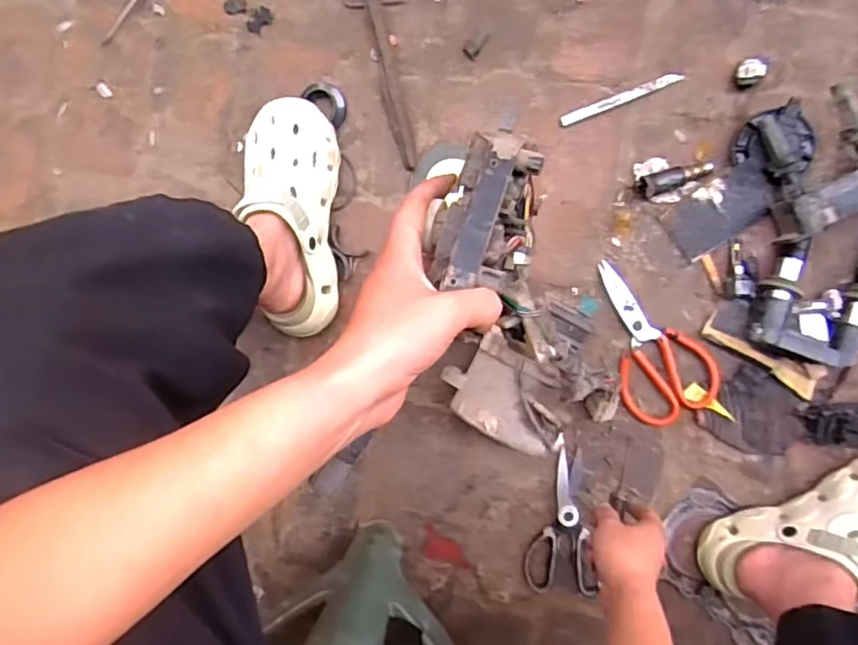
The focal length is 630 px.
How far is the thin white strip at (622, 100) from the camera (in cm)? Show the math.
Edges: (559, 123), (683, 74)
Real size ~ 15.4 cm
Size in the image = sqrt((683 - 559)**2 + (123 - 74)**2) = 133 px
Depth = focal length * real size / size in the image = 630 * 15.4 / 133 = 72.9 cm
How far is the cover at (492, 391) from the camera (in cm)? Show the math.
Edges: (447, 366), (548, 452)
Real size ~ 14.1 cm
Size in the image = sqrt((548 - 447)**2 + (452 - 366)**2) = 133 px
Depth = focal length * real size / size in the image = 630 * 14.1 / 133 = 66.8 cm
